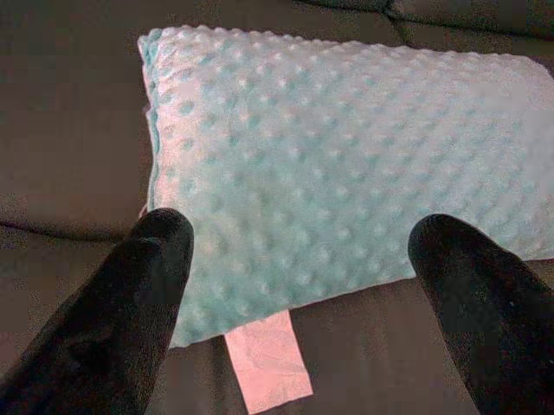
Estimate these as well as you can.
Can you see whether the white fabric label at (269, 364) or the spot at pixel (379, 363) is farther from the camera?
Farther: the spot at pixel (379, 363)
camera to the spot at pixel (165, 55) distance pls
That's 25.5 cm.
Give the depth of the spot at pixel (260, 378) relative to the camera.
It's about 23.8 cm away.
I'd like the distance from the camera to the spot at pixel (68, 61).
31.4 cm or so.
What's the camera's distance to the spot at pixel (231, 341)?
It's 23.0 cm away.
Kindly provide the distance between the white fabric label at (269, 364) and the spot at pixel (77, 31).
Looks like 34.4 cm.
